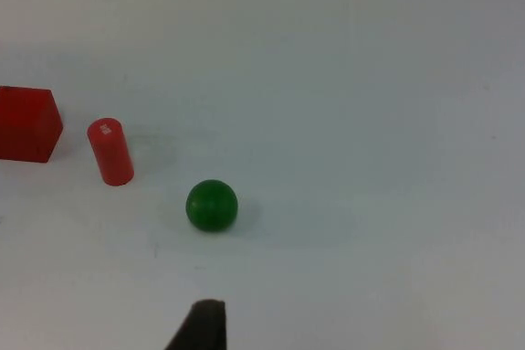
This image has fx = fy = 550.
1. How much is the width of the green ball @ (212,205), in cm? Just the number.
4.3
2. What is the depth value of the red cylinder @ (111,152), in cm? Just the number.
47.1
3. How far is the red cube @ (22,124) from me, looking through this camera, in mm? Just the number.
488
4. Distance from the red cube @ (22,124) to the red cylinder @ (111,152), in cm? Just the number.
8.6
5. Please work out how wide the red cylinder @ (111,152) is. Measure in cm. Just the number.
2.8
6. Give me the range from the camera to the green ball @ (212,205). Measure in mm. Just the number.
447
